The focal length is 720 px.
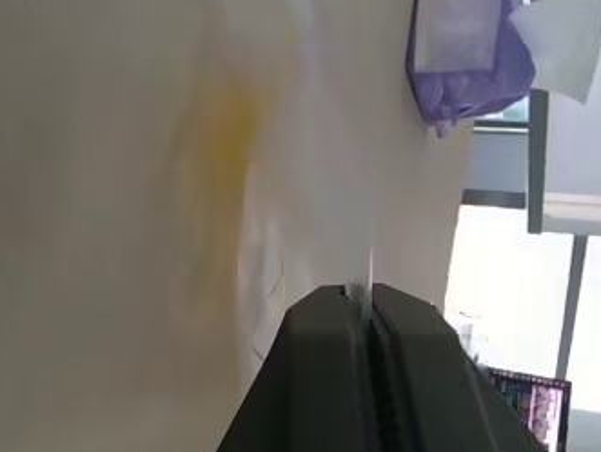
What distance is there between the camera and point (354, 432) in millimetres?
65

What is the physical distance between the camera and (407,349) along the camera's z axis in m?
0.073

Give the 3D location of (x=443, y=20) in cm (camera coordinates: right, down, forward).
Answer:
(10.1, -14.5, 51.9)

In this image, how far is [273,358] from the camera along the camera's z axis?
0.079 metres

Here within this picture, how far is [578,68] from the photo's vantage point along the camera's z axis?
1.812 feet

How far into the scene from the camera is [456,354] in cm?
7.4

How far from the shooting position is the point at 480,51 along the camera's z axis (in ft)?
1.648

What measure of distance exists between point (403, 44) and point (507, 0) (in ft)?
0.253

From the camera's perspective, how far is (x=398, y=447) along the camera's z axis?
0.211 ft

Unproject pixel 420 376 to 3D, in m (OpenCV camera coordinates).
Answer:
(0.012, 0.015, 0.070)

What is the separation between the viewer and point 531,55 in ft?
1.787

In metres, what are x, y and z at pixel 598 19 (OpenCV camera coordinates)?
(0.204, -0.141, 0.501)

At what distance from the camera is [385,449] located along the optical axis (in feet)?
0.216
